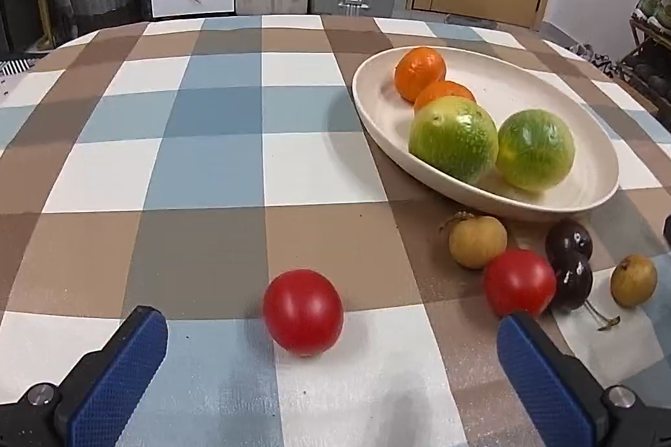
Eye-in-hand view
If you guide a person sharing the camera's view toward the cream plate @ [586, 115] by clock directions, with 12 straight ahead, is it closer to 3 o'clock or 9 o'clock? -> 3 o'clock.
Which side of the image centre has room free of the cream plate @ [586, 115], left or right? -> Left.
